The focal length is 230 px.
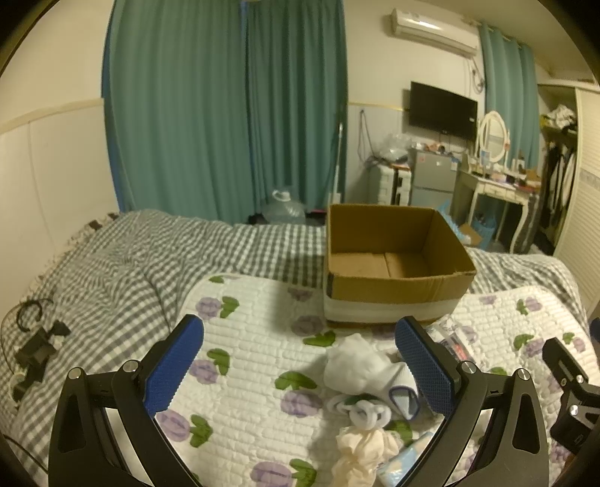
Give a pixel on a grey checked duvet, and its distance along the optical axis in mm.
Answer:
[131,269], 362 mm

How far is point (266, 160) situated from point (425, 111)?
1.557 metres

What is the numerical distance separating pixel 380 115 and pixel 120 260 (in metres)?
2.078

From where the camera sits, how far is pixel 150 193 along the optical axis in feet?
2.981

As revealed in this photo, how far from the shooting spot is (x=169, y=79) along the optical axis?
2.654 ft

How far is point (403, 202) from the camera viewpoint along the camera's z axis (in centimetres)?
163.3

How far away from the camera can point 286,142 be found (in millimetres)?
1995

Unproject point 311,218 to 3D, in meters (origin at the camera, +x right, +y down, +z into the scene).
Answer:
(0.131, -0.326, 2.261)

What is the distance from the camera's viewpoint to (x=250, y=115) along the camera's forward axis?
181.5 centimetres

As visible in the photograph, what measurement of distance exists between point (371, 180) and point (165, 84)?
1.655 meters

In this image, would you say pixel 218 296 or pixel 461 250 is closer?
pixel 461 250

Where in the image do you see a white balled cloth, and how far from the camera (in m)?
(353, 365), 0.219 m

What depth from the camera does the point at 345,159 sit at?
195.0cm

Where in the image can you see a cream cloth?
[360,450]

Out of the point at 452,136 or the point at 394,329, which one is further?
the point at 452,136

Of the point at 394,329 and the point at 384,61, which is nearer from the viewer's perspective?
the point at 394,329

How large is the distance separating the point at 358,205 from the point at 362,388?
29.7 cm

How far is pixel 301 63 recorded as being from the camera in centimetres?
157.4

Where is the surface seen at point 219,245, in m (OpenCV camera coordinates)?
(-0.179, -0.015, 0.509)

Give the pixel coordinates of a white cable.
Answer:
[365,411]

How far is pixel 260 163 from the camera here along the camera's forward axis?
6.801ft
